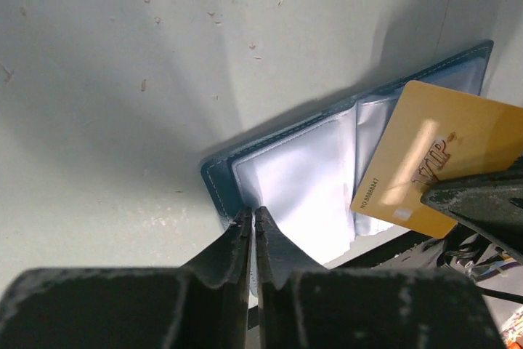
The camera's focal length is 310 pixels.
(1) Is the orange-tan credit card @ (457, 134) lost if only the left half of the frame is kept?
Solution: yes
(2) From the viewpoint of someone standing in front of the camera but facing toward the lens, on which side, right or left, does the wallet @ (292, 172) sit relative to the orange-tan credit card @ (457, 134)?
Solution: right
